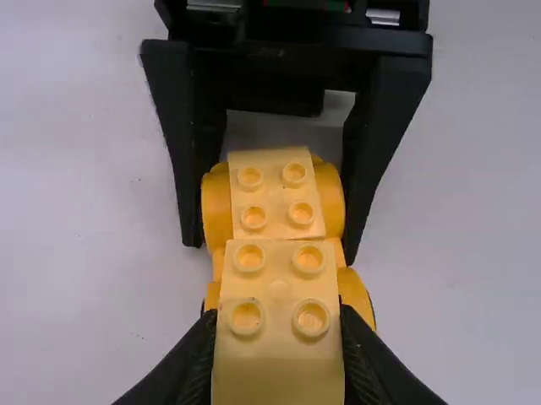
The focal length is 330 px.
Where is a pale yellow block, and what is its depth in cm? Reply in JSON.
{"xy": [279, 342], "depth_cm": 8.1}
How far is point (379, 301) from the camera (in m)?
0.142
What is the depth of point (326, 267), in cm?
9.3
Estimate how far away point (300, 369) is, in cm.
7.9
